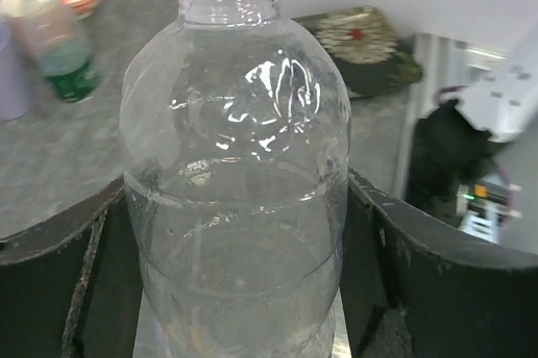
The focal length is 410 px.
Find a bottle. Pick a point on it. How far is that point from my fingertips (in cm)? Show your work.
Where the fingertips would meet: pixel (244, 170), depth ≈ 14.9 cm
Bottle: pixel (51, 28), depth ≈ 46.8 cm
Ahead = object depth - fingertip depth = 46.8 - 14.9 = 31.9 cm
Right of the fingertips ≈ -22.6 cm
Down from the fingertips ≈ -12.3 cm
Straight-line distance = sqrt(ahead^2 + right^2 + down^2) = sqrt(31.9^2 + (-22.6)^2 + (-12.3)^2) = 41.0 cm
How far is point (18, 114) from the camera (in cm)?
58.9
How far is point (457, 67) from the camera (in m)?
0.689
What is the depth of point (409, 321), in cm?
7.7
